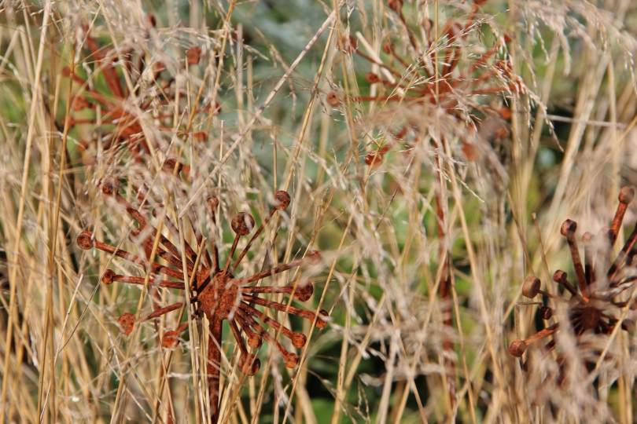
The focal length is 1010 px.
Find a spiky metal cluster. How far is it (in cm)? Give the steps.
Location: (211, 281)
Edges: (84, 232), (322, 326)
Size in pixels = sqrt((322 - 84)^2 + (326 - 232)^2) = 256 px
Actual size: about 22.4 cm
Distance from the camera = focal length * actual size / size in pixels = 1010 * 22.4 / 256 = 88.4 cm
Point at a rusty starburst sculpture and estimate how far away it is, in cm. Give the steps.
Location: (127, 100)
Edges: (75, 94), (218, 104)
Size in pixels = sqrt((218 - 75)^2 + (104 - 94)^2) = 143 px
Actual size: about 16.0 cm
Distance from the camera = focal length * actual size / size in pixels = 1010 * 16.0 / 143 = 113.0 cm
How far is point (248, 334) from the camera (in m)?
0.873
